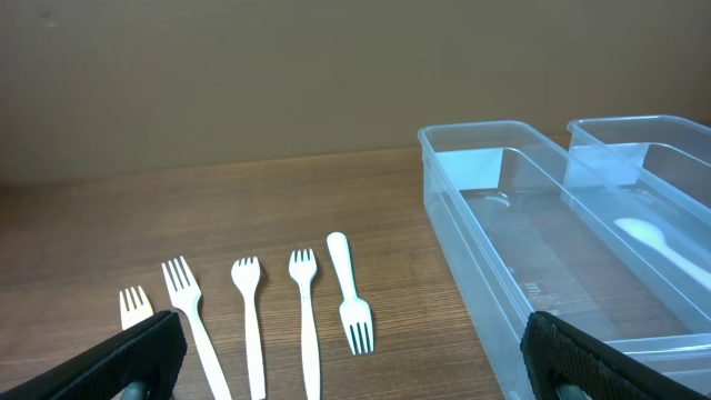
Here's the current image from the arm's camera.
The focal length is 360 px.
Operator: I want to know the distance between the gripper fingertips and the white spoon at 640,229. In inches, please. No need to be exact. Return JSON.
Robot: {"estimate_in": 14}
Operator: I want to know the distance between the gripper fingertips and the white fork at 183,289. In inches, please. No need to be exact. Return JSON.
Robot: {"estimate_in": 12}
